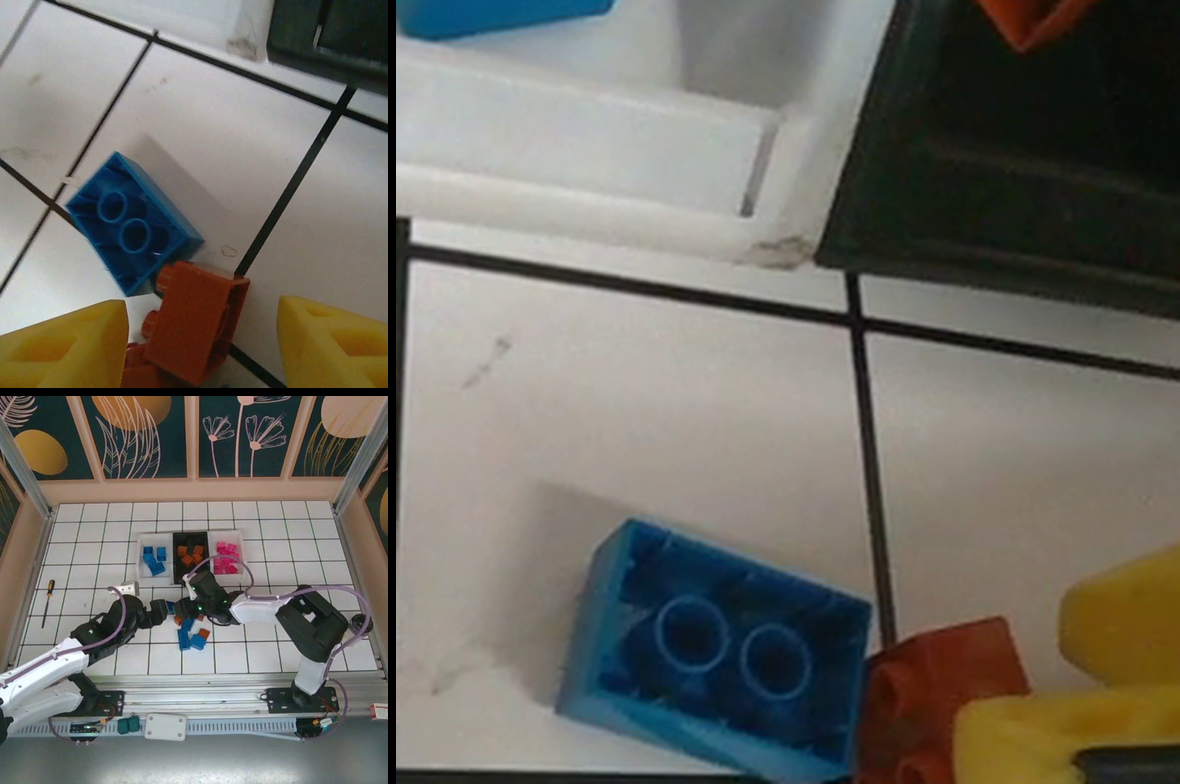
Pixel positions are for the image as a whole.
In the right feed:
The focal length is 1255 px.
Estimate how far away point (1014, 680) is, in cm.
21.9
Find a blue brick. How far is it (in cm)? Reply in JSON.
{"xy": [713, 653], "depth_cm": 21.1}
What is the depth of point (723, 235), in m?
0.231
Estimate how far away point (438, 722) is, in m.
0.212
